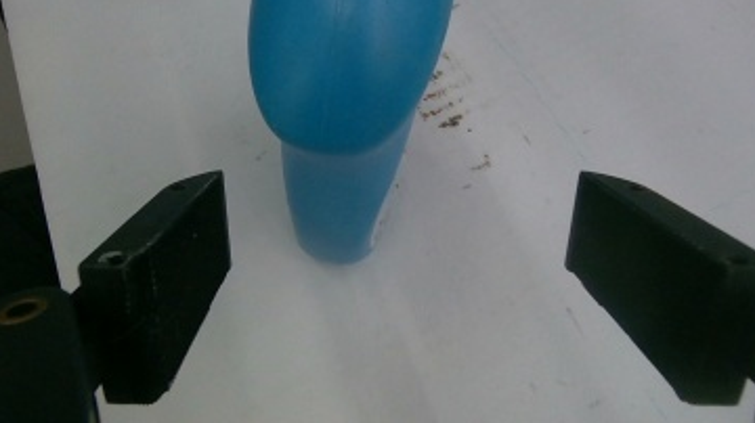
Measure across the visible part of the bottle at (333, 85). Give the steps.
Real span ≈ 4.4 cm
Edges: (251, 76), (422, 95)
Apparent span = sqrt((422 - 251)^2 + (95 - 76)^2) = 172 px
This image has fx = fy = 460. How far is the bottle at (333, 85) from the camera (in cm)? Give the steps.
Distance = focal length * real span / apparent span = 460 * 4.4 / 172 = 11.8 cm
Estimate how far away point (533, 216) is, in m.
0.260
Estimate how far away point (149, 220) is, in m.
0.076
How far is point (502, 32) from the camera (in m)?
0.315
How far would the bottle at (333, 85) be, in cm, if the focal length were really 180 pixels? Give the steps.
Distance = focal length * real span / apparent span = 180 * 4.4 / 172 = 4.6 cm
